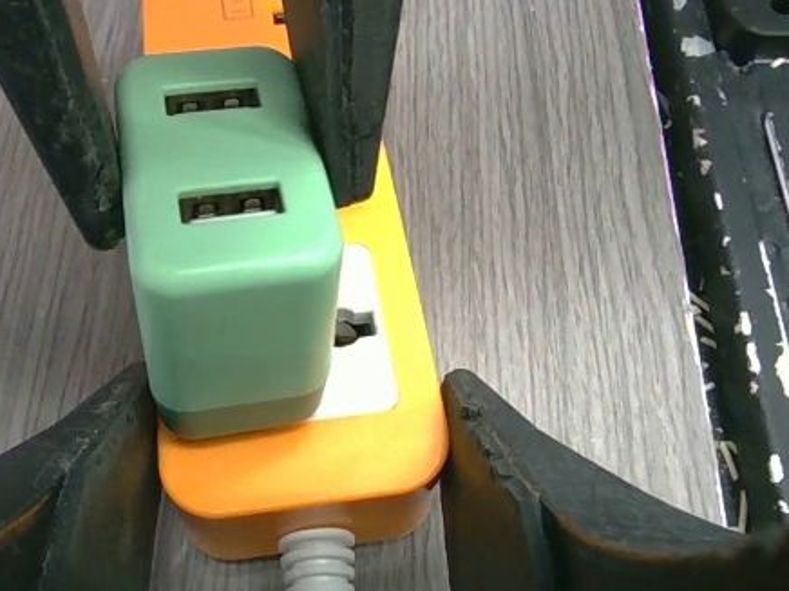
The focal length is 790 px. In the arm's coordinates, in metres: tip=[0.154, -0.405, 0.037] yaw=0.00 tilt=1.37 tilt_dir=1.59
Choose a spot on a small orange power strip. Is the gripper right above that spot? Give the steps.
Small orange power strip: pixel (261, 485)
Where the gripper would land: (298, 384)
Offset right in the picture ~ -0.005 m
Offset up in the picture ~ -0.024 m
Picture right, in the arm's axes = (cos(yaw), sin(yaw)) = (cos(0.00), sin(0.00)) = (1.000, 0.000)
Picture up, in the arm's axes = (-sin(yaw), cos(yaw)) = (0.000, 1.000)
Move = offset right * picture right + offset up * picture up = -0.005 * (1.000, 0.000) + (-0.024) * (0.000, 1.000) = (-0.005, -0.024) m
Target = tip + move = (0.154, -0.405) + (-0.005, -0.024) = (0.149, -0.429) m
Distance to move = sqrt((-0.005)**2 + (-0.024)**2) = 0.025 m
Lined up (within 0.02 m)? 0.025 >= 0.02, so no
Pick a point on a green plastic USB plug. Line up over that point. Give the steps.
Green plastic USB plug: pixel (234, 235)
Where the gripper would land: (298, 384)
Offset right in the picture ~ -0.003 m
Offset up in the picture ~ -0.007 m, after correcting for the viewing angle (in raw pixels, the point is above the landing spot)
Picture right, in the arm's axes = (cos(yaw), sin(yaw)) = (cos(0.00), sin(0.00)) = (1.000, 0.000)
Picture up, in the arm's axes = (-sin(yaw), cos(yaw)) = (0.000, 1.000)
Move = offset right * picture right + offset up * picture up = -0.003 * (1.000, 0.000) + (-0.007) * (0.000, 1.000) = (-0.003, -0.007) m
Target = tip + move = (0.154, -0.405) + (-0.003, -0.007) = (0.151, -0.412) m
Distance to move = sqrt((-0.003)**2 + (-0.007)**2) = 0.008 m
Lined up to begin with (within 0.02 m)? 0.008 < 0.02, so yes
